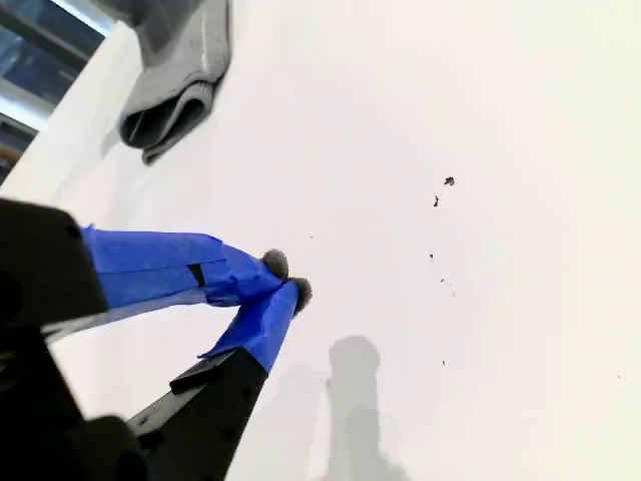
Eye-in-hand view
Question: I'd like the distance from the camera to point (x=38, y=110). (Unit: centimetres)
Answer: 218.8cm.

Question: Which is farther from the spot the photo was taken from, point (x=448, y=275) or point (x=197, y=85)?
Answer: Point (x=197, y=85).

Question: Distance, point (x=60, y=81) to point (x=38, y=110)? (Unit: centimetres)
Answer: 21.6cm.

